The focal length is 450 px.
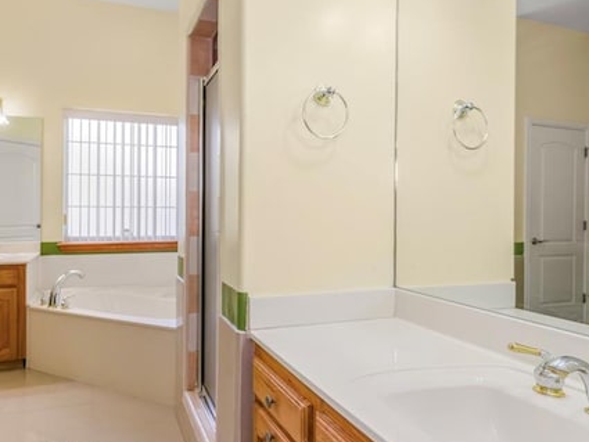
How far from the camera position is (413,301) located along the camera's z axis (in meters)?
1.58

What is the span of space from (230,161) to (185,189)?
87cm

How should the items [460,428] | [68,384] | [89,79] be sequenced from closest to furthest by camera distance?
[460,428] → [68,384] → [89,79]

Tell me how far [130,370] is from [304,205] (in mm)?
1995

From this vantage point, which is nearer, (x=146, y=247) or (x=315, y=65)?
(x=315, y=65)

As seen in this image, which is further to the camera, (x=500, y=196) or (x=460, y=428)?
(x=500, y=196)

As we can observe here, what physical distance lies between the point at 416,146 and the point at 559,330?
2.49 ft

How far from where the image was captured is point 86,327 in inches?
116

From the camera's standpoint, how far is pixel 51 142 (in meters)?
3.71

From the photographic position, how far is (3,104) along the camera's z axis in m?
3.53

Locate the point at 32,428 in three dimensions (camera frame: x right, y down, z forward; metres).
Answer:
(-1.44, 1.14, 2.28)

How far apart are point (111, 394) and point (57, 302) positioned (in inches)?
34.7

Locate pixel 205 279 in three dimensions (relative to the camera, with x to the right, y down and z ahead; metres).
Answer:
(-0.47, 0.31, 2.30)

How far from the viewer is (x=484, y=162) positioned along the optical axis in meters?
1.51

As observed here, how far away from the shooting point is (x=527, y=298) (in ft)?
4.35

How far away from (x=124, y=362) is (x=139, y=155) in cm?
204

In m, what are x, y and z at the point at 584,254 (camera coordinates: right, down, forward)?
(0.72, 0.08, 1.21)

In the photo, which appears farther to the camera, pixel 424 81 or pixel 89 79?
pixel 89 79

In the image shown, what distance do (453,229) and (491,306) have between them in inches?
12.7

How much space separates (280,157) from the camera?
1459 mm

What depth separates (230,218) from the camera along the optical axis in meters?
1.54

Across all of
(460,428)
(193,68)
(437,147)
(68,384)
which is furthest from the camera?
(68,384)

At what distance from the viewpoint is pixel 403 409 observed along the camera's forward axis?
1015 mm
